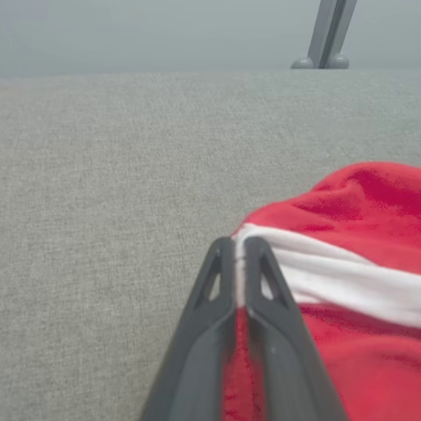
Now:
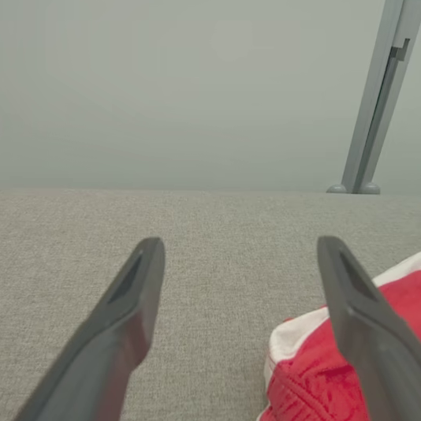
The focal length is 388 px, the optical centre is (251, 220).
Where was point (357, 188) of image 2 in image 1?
[325, 60]
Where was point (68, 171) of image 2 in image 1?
out of view
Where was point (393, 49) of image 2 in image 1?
out of view
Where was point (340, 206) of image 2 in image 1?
[318, 86]
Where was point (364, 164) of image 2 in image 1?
[332, 34]
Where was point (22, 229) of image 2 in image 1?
out of view
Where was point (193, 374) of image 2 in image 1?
[173, 312]
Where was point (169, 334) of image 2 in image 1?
[137, 265]
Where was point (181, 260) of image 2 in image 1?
[139, 167]
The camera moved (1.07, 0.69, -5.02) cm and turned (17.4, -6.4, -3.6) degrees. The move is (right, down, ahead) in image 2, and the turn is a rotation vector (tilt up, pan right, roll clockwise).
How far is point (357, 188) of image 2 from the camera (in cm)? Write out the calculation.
In image 1: (325, 60)
Lens distortion: small
Corrected for the turn = (325, 60) rotated by (-17.4, 6.4, 3.6) degrees = (370, 189)
Disparity in x = 370 − 357 = 13 px
Pixels from centre = 370 − 251 = 119 px
Depth = (focal length × move right − pixels from centre × move ahead) / disparity = (388 × 1.07 − 119 × (-5.02)) / 13 = (415.16 − (-597.38)) / 13 = 1012.54 / 13 = 77.9 cm
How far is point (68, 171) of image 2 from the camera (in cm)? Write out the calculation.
In image 1: out of view, so can't triangulate
Depth by eye ≈ 66.7 cm
